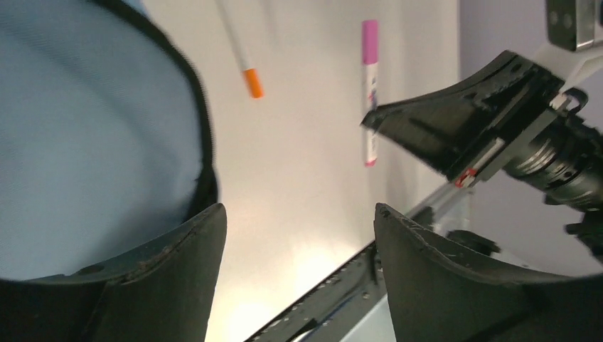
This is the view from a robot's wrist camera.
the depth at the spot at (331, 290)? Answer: 465 millimetres
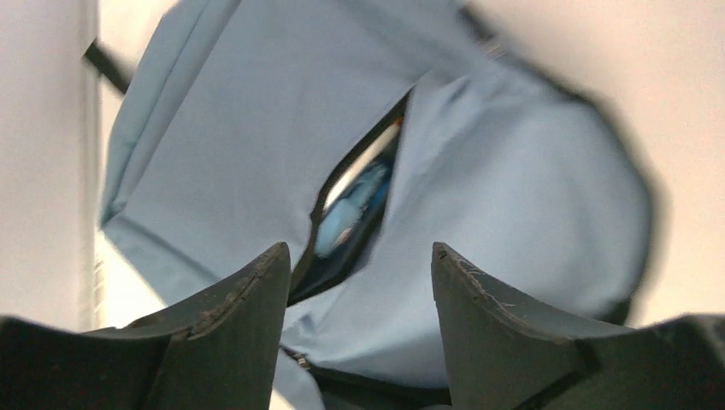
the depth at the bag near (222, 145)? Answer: 269 millimetres
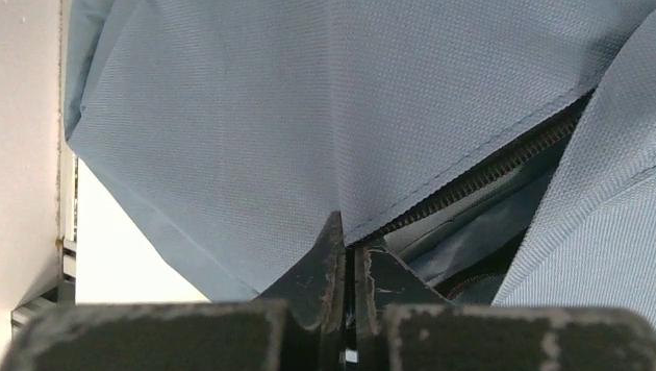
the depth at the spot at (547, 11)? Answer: 138 millimetres
